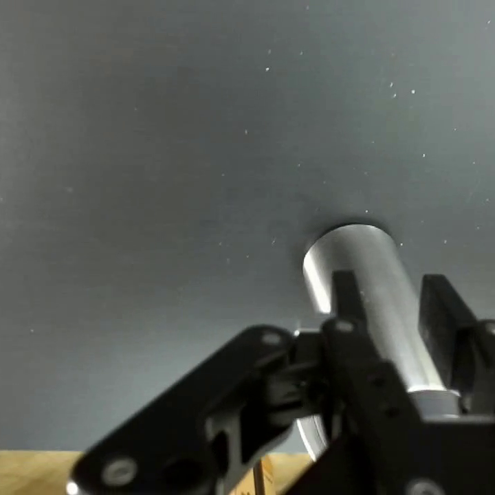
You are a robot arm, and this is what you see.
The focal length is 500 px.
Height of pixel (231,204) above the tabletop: 0.000 m.
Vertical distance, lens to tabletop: 0.401 m.
